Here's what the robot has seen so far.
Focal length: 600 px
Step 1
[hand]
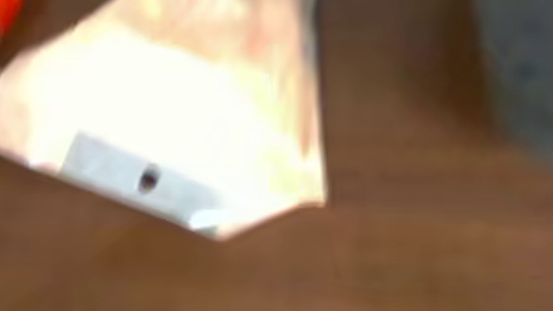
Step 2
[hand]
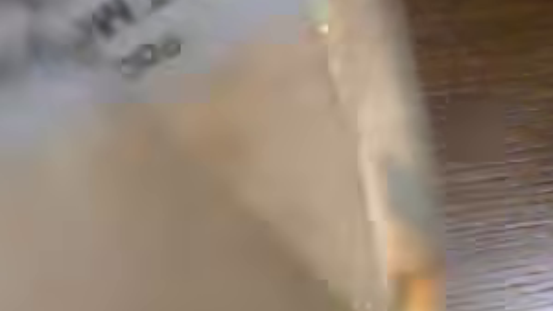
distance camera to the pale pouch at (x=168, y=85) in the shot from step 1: 25.0 centimetres.
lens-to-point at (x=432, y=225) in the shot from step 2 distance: 10.9 centimetres.
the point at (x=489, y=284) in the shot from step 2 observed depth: 11.2 centimetres.
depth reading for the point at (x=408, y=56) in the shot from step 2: 10.4 centimetres.
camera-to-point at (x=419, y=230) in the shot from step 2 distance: 10.9 centimetres.
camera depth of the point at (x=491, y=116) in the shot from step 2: 10.8 centimetres.
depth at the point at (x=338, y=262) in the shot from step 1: 25.4 centimetres.
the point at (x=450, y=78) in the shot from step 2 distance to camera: 10.6 centimetres.
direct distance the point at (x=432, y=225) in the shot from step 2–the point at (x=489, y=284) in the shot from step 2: 1.6 centimetres.
